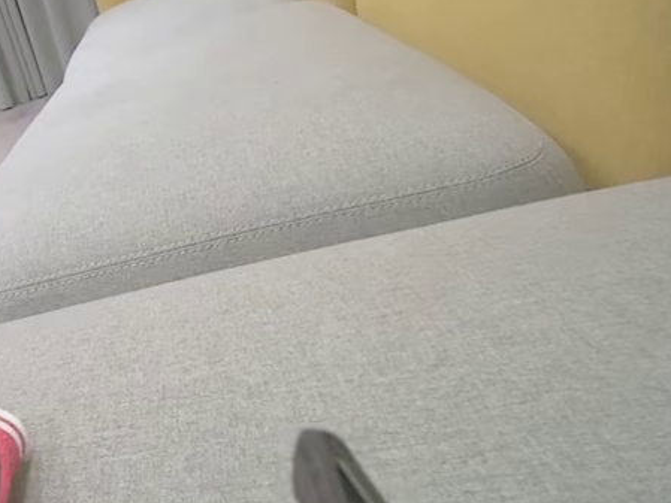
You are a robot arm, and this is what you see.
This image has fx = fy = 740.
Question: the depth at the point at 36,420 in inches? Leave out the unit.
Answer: 10.8

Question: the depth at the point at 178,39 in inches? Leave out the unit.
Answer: 51.6

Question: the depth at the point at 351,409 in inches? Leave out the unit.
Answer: 10.3

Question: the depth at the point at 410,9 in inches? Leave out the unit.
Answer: 45.6

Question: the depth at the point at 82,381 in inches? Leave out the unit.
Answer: 11.8

